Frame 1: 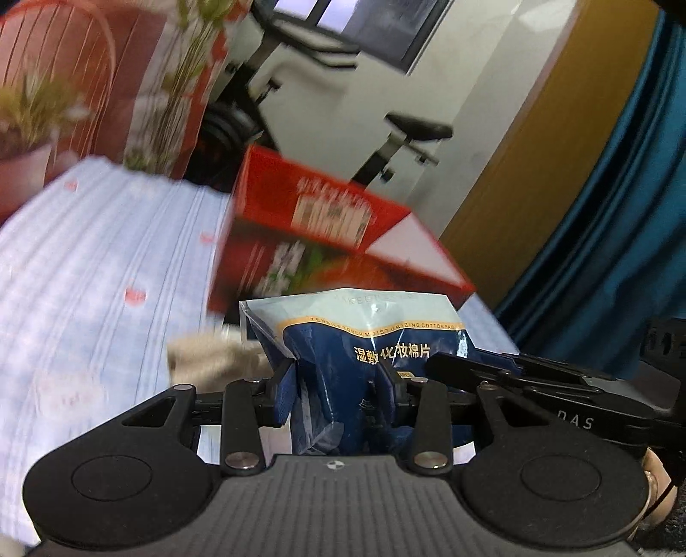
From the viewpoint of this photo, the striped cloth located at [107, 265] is 299 mm away.
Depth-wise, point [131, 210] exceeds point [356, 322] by 232 mm.
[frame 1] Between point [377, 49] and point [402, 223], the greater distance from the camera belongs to point [377, 49].
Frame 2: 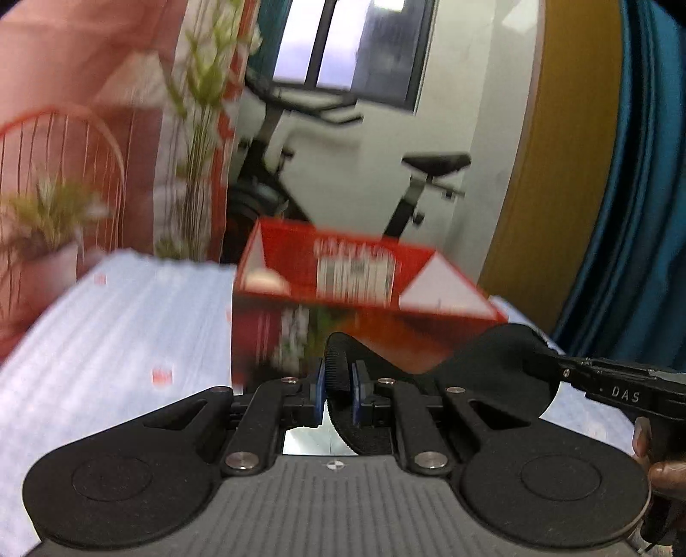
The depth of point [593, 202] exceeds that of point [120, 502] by 641 mm.
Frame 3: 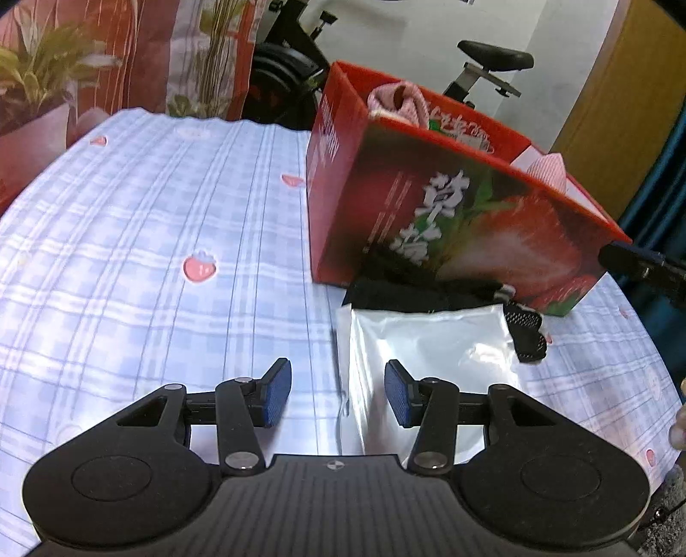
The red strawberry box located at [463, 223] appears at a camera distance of 200 mm.
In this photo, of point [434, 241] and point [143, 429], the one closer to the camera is point [143, 429].
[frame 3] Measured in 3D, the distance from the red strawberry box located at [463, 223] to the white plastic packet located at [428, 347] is 86 mm.
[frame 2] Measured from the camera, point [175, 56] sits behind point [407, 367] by 179 mm.
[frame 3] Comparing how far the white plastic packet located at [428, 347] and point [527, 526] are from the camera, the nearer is point [527, 526].
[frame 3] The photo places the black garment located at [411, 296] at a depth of 213 mm.
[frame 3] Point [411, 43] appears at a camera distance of 935 mm.
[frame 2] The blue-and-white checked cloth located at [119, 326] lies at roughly 370 mm from the camera.
